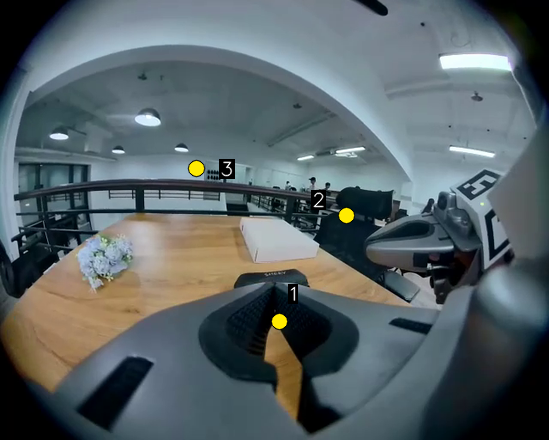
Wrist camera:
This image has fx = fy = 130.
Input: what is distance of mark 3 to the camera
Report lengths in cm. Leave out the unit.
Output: 465.8
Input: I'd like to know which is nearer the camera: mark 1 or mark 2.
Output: mark 1
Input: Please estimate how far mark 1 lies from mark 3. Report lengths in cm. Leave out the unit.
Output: 599.7
